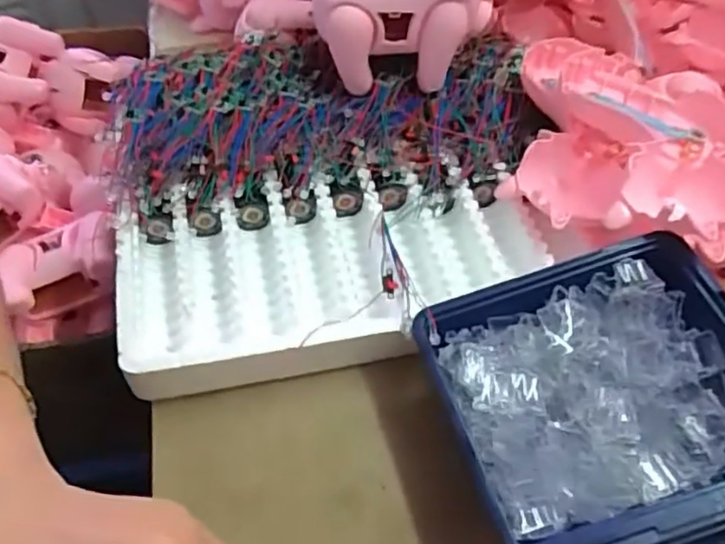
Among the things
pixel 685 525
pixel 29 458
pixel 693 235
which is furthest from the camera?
pixel 693 235

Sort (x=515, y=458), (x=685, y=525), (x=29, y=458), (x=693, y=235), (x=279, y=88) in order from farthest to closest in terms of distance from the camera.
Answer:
(x=279, y=88)
(x=693, y=235)
(x=515, y=458)
(x=685, y=525)
(x=29, y=458)

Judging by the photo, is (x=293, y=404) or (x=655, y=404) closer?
(x=655, y=404)

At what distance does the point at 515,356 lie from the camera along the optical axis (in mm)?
365

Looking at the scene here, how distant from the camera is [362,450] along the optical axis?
38.1cm

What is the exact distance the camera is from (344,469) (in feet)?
1.231

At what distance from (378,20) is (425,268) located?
176 mm

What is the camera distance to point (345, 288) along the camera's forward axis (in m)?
0.414

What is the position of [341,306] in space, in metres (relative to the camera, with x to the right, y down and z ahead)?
(-0.014, 0.021, 0.408)

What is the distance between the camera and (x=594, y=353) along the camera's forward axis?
36.9 centimetres

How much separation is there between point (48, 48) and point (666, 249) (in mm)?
585

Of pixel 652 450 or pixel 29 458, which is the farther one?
pixel 652 450

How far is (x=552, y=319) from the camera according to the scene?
0.377 meters

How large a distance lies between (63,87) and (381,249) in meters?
0.414

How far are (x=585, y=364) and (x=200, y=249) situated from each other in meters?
0.257

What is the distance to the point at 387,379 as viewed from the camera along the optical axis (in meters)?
0.407

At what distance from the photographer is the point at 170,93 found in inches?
18.59

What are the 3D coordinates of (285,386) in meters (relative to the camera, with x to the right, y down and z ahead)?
(-0.048, 0.071, 0.403)

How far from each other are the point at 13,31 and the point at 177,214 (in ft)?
1.156

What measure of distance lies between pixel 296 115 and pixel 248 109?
36 mm

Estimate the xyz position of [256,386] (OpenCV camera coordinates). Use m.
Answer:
(-0.066, 0.071, 0.402)

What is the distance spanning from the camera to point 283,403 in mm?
398

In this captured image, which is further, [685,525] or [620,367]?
[620,367]
